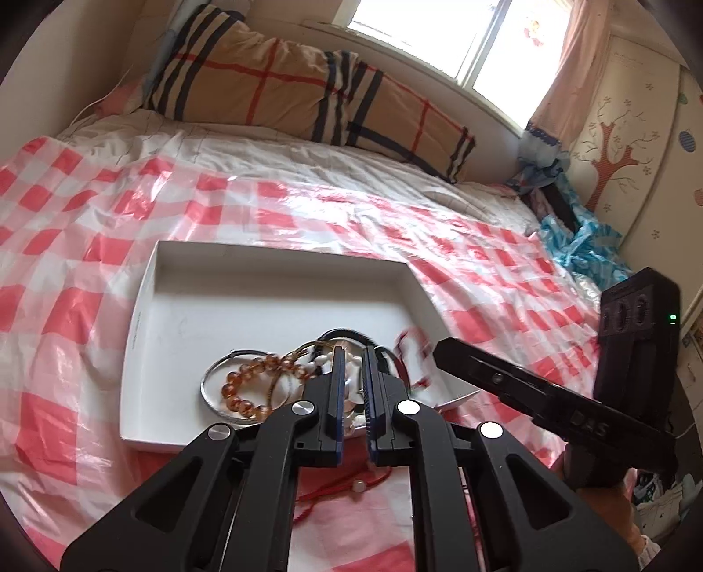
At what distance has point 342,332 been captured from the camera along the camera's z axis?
0.251m

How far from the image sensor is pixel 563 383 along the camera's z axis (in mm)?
294

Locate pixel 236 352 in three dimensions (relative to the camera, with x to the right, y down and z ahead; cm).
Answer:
(-9.0, 5.2, 19.8)

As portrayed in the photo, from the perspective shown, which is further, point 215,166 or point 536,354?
point 215,166

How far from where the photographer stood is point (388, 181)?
0.710 metres

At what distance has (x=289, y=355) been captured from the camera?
21.1cm

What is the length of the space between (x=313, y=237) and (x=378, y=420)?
324 mm

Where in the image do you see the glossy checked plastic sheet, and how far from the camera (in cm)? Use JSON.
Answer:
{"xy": [307, 211], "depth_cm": 45.2}

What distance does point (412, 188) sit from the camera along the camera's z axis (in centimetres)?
73.9

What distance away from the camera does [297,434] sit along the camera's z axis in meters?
0.070

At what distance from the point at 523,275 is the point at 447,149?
0.618 m

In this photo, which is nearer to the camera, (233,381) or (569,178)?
(233,381)

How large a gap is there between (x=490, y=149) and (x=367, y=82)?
715 millimetres

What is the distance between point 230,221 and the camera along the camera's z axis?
35.1cm

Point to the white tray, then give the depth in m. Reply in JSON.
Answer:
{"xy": [175, 281], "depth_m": 0.224}

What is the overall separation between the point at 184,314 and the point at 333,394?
0.604 feet

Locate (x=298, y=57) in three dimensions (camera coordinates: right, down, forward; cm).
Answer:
(-15.5, -69.2, 59.1)

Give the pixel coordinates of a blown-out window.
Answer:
(444, 31)

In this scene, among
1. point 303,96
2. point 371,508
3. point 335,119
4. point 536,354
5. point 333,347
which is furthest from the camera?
point 335,119

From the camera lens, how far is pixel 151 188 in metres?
0.323
